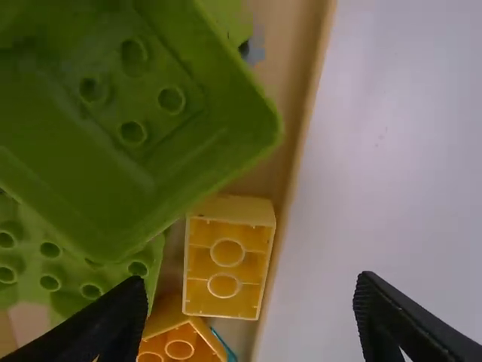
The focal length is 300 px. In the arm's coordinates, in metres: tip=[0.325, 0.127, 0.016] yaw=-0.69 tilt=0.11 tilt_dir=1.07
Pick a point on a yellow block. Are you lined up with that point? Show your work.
Yellow block: pixel (227, 259)
Spot straight below the gripper: (249, 253)
Gap right in the image ≈ -0.009 m
Gap up in the image ≈ -0.003 m
Image right, in the arm's axes = (cos(yaw), sin(yaw)) = (cos(-0.69), sin(-0.69)) = (0.771, -0.637)
Image up, in the arm's axes = (-sin(yaw), cos(yaw)) = (0.637, 0.771)
Move = gap right × image right + gap up × image up = -0.009 × (0.771, -0.637) + (-0.003) × (0.637, 0.771) = (-0.009, 0.003) m
Goal = tip + move = (0.325, 0.127) + (-0.009, 0.003) = (0.316, 0.130) m
Distance to move = √((-0.009)² + 0.003²) = 0.009 m
Lined up (within 0.02 m)? 0.009 < 0.02, so yes
